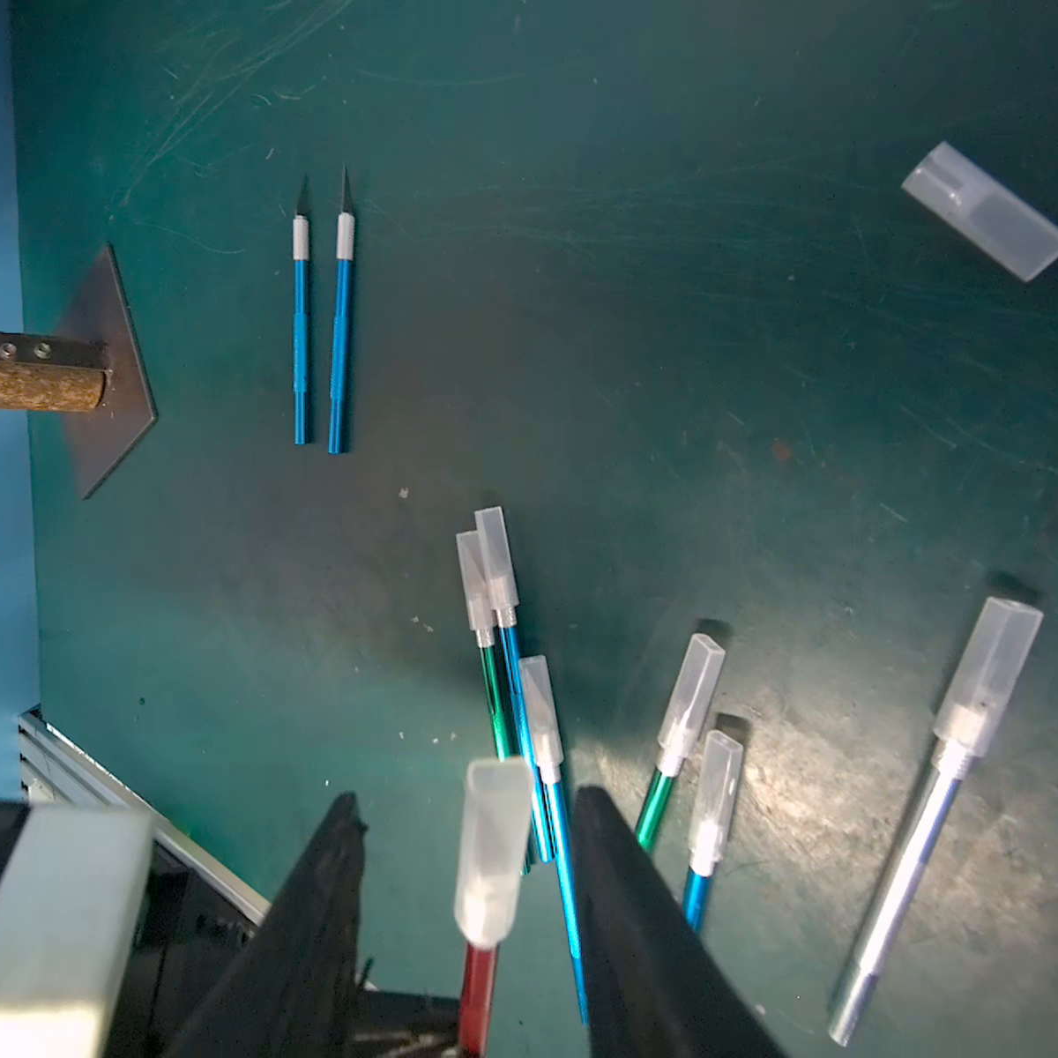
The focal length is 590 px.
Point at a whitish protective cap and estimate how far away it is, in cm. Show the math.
Pixel: (980, 689)
Opposite edges: (957, 742), (1017, 602)
Size in pixels = √((1017 − 957)² + (742 − 602)²) = 152 px
Actual size ≈ 3.9 cm
Distance from the camera = focal length × actual size / size in pixels = 590 × 3.9 / 152 = 15.1 cm
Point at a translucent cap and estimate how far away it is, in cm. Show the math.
Pixel: (698, 674)
Opposite edges: (666, 774), (710, 638)
Size in pixels = √((710 − 666)² + (774 − 638)²) = 143 px
Actual size ≈ 5.0 cm
Distance from the camera = focal length × actual size / size in pixels = 590 × 5.0 / 143 = 20.6 cm
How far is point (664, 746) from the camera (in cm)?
21.4
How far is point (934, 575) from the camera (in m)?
0.17
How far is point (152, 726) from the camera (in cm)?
46.1
